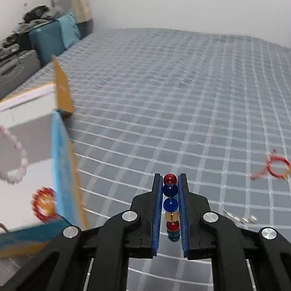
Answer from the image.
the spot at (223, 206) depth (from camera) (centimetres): 30
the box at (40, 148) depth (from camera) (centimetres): 40
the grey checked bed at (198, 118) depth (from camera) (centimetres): 50
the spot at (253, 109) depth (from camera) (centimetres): 51
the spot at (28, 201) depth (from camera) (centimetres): 35
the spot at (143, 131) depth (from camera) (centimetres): 48
